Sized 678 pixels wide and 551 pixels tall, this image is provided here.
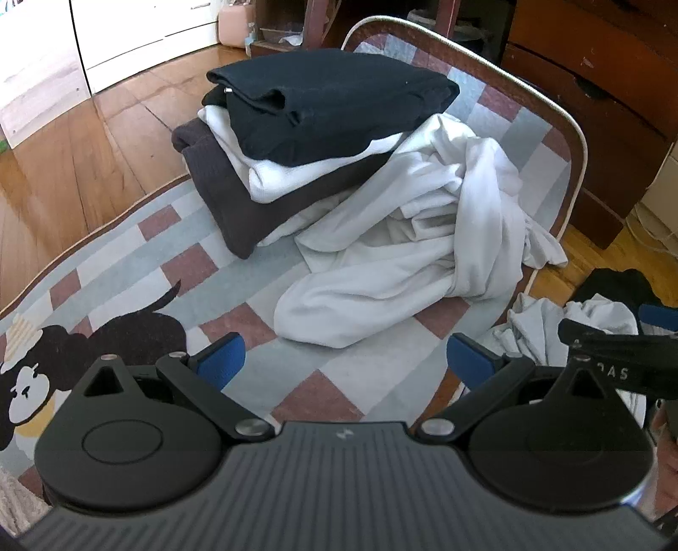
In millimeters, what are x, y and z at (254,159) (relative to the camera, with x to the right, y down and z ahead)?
(-94, -121, 315)

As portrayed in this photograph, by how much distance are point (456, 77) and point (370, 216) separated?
292 millimetres

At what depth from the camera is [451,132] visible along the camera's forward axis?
0.362 metres

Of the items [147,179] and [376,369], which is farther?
[147,179]

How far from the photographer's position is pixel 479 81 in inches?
15.90

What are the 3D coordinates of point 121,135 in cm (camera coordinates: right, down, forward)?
(-59.4, -37.5, 65.4)

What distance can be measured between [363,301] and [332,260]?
0.288 feet

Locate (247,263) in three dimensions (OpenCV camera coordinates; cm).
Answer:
(-12.9, -1.6, 42.5)

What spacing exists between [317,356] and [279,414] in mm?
80

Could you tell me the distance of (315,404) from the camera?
1.044 feet

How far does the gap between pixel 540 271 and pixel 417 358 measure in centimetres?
24.1

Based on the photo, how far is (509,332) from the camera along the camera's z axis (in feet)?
1.078

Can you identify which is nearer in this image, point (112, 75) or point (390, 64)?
point (390, 64)

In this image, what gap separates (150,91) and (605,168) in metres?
1.273

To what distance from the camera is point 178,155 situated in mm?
591

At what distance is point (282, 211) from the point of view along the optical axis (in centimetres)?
38.8

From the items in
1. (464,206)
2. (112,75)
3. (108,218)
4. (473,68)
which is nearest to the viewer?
(464,206)

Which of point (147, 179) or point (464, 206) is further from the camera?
point (147, 179)

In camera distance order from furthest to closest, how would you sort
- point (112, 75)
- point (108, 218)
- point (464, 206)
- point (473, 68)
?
point (112, 75)
point (108, 218)
point (473, 68)
point (464, 206)

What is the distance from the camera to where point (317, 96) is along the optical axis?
289 millimetres

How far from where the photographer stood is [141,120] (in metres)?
0.697

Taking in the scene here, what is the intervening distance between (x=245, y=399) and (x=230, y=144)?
29.8 centimetres

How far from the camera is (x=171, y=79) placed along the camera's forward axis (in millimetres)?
871
